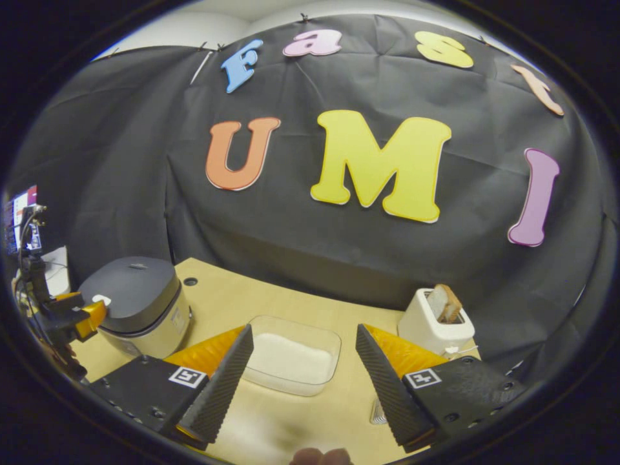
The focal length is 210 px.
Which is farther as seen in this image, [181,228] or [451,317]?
[181,228]

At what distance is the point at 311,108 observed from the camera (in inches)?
20.80

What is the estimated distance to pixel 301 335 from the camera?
40.1cm

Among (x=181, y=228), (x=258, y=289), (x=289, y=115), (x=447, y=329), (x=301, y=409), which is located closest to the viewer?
(x=301, y=409)

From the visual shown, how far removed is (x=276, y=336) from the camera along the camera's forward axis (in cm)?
42.1

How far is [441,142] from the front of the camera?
1.278ft

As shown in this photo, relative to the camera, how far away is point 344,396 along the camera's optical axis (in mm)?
290

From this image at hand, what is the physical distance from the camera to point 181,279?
2.208 ft

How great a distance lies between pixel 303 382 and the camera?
0.314m

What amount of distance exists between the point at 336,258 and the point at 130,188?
37.31 inches

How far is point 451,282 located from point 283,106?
76.4 cm

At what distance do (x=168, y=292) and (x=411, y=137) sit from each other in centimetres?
65.5

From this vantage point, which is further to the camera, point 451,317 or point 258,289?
point 258,289

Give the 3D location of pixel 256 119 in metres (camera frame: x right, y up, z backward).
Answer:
(-0.177, 0.448, -0.619)

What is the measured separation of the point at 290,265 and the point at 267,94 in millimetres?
677

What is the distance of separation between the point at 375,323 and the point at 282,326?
11.50 inches

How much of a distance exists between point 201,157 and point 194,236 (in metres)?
0.400

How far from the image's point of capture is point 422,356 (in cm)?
8.2

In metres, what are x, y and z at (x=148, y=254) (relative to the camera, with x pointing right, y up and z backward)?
(-0.831, -0.103, -0.861)

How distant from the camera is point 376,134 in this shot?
18.27 inches

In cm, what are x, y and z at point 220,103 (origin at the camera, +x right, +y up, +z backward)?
(-34.9, 61.1, -65.5)

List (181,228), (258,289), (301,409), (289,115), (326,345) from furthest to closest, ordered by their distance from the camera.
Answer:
(181,228) → (258,289) → (289,115) → (326,345) → (301,409)

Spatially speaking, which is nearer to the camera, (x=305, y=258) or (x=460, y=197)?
(x=460, y=197)
